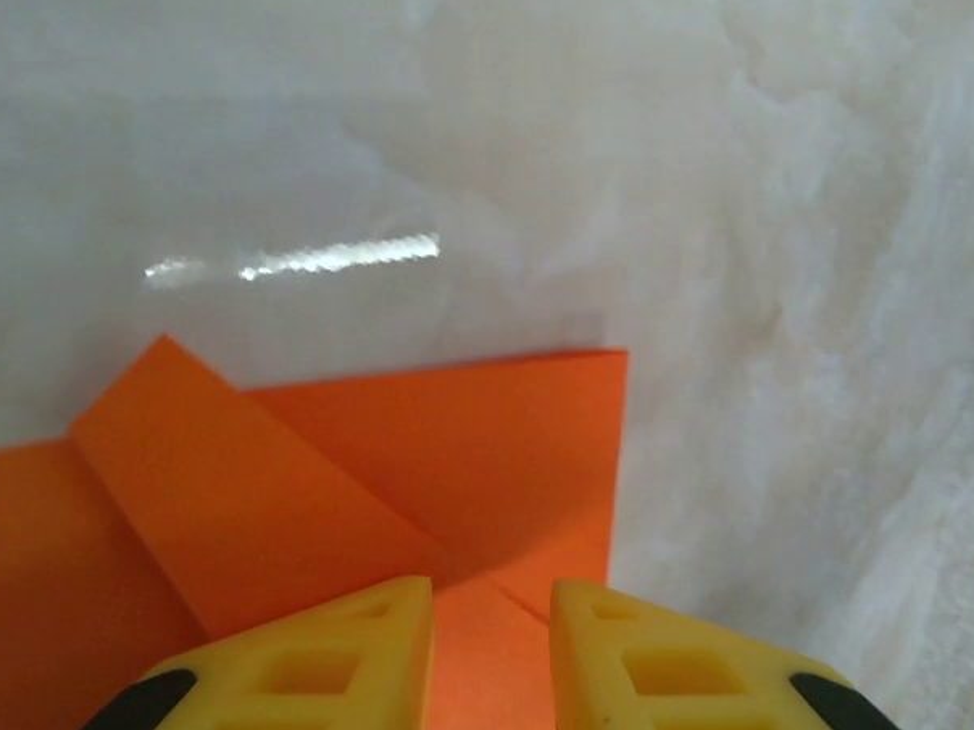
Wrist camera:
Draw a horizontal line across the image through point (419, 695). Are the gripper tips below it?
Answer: no
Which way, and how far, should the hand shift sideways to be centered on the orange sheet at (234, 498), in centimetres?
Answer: left by 3.0 cm
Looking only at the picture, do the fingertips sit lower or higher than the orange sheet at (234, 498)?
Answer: lower
